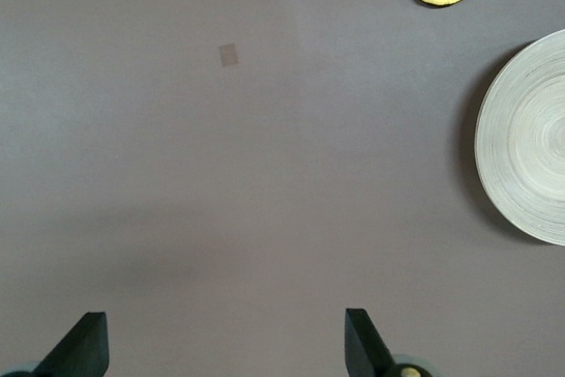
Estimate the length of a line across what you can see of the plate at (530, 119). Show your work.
Actual span: about 25.5 cm
Edges: (528, 47), (528, 233)
Apparent span = 233 - 47 = 186 px
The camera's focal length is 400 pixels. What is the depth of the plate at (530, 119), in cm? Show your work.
Depth = focal length * actual span / apparent span = 400 * 25.5 / 186 = 54.8 cm
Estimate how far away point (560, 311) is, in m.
0.601
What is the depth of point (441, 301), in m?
0.603
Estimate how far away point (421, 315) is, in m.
0.606
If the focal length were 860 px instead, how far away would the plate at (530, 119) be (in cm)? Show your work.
Depth = focal length * actual span / apparent span = 860 * 25.5 / 186 = 117.9 cm
